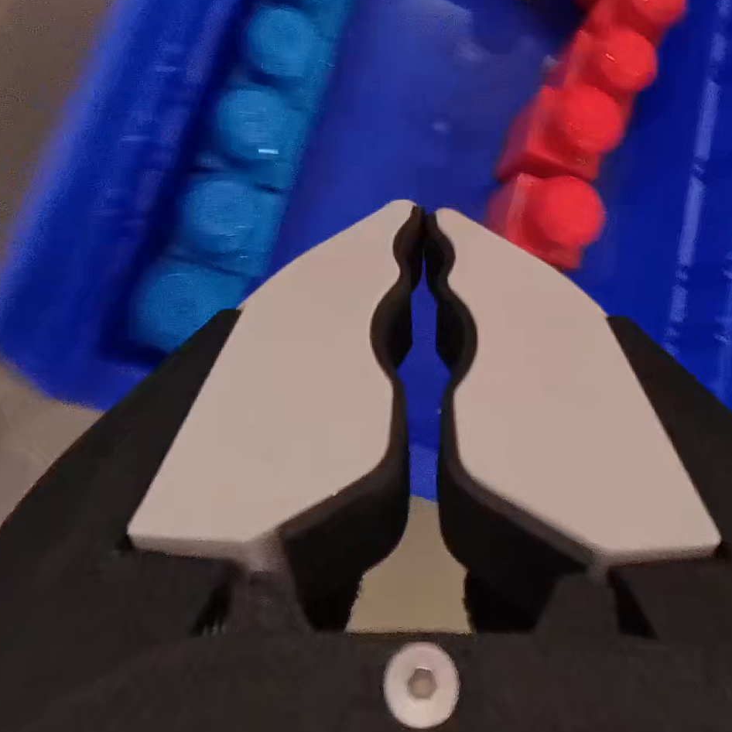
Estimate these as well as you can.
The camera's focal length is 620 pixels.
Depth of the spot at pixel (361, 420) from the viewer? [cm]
Looks like 8.1 cm.
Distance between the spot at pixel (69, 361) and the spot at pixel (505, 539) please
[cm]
Approximately 15.4 cm.
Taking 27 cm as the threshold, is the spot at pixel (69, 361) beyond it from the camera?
No.
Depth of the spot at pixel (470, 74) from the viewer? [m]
The spot at pixel (470, 74) sits about 0.270 m away.
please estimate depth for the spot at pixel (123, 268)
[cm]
That's 19.9 cm.
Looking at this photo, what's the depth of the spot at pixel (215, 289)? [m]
0.199 m or so.
